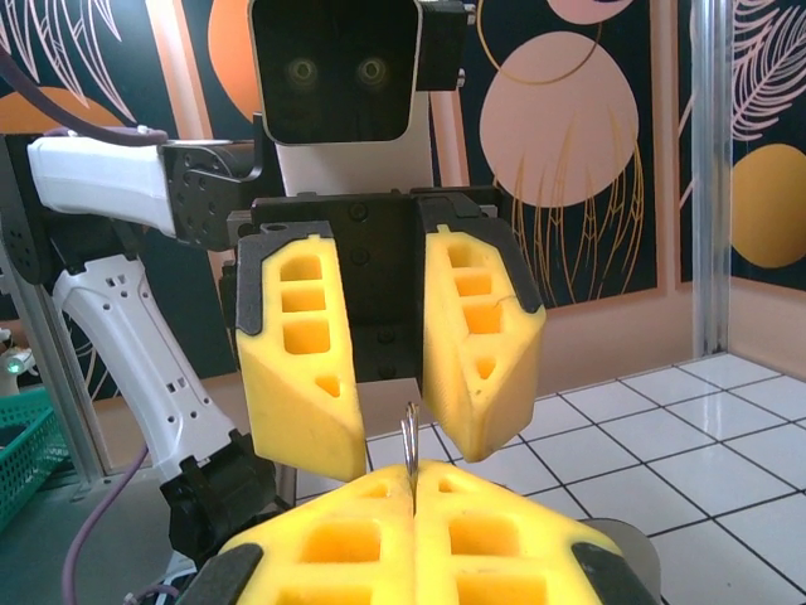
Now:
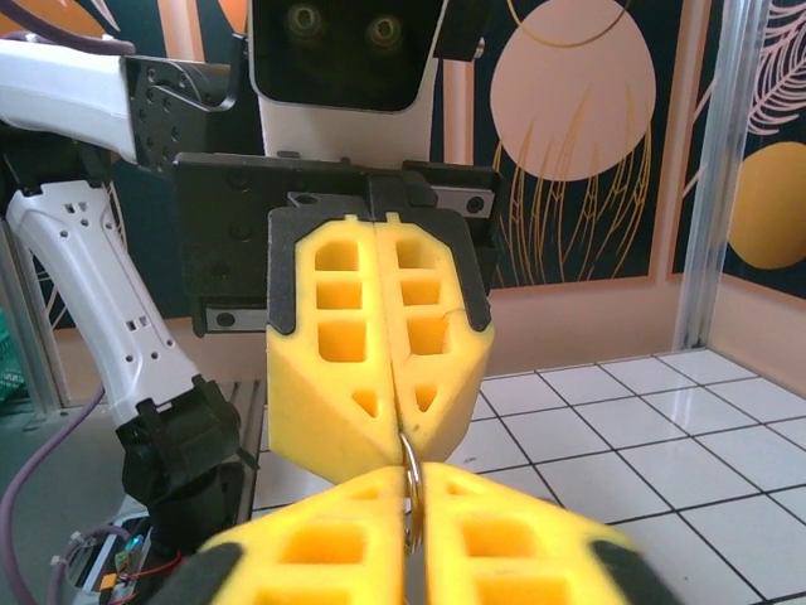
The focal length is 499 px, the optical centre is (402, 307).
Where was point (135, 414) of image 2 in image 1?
[179, 471]
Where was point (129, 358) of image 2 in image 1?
[170, 419]
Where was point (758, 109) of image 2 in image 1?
[739, 116]
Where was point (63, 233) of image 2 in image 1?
[106, 306]
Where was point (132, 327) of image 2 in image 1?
[172, 389]
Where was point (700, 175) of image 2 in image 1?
[694, 185]
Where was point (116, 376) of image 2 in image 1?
[159, 436]
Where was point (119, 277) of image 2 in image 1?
[153, 345]
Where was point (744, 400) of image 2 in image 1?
[771, 400]
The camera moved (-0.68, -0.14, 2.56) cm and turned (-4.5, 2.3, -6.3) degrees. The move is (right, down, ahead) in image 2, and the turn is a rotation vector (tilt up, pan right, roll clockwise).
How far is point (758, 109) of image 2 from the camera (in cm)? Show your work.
In image 1: (739, 116)
Lens distortion: small
Without the rotation = (739, 116) rotated by (4.5, -2.3, 6.3) degrees = (741, 113)
Disparity in x = 741 - 758 = -17 px
Pixels from centre = 741 - 402 = 339 px
Depth = (focal length × move right - pixels from centre × move ahead) / disparity = (499 × (-0.68) - 339 × 2.56) / (-17) = (-339.32 - 867.84) / (-17) = -1207.16 / (-17) = 71.0 cm
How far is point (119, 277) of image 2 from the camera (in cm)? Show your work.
In image 1: (153, 345)
Lens distortion: small
Without the rotation = (153, 345) rotated by (4.5, -2.3, 6.3) degrees = (127, 277)
Disparity in x = 127 - 119 = 8 px, too small to triangulate
Estimated depth ≈ 39.7 cm
